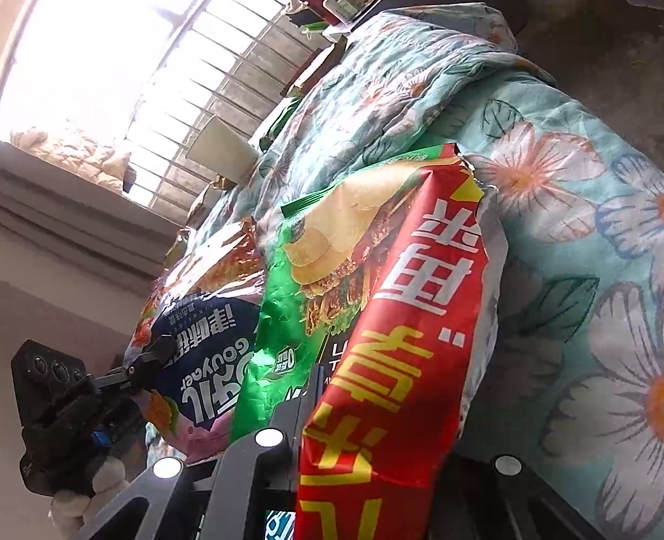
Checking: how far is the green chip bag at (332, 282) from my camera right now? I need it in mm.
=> About 148 millimetres.
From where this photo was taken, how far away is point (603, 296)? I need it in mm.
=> Roughly 78 millimetres.
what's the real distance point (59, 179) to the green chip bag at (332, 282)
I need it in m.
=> Close to 1.434 metres.
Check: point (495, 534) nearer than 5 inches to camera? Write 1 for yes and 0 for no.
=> 1
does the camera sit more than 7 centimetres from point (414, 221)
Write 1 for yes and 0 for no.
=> 1
